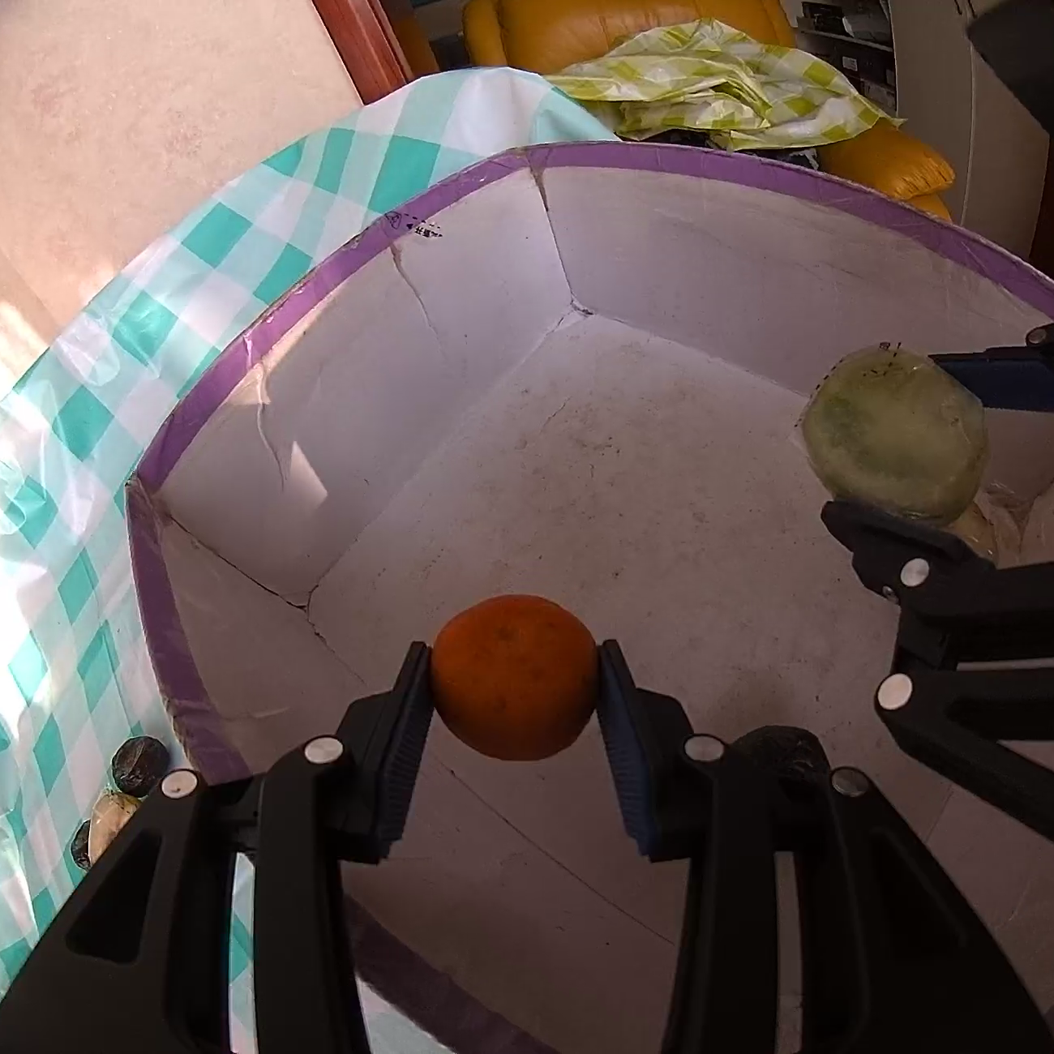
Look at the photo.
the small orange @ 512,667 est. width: 3.7 cm
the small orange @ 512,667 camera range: 10.3 cm
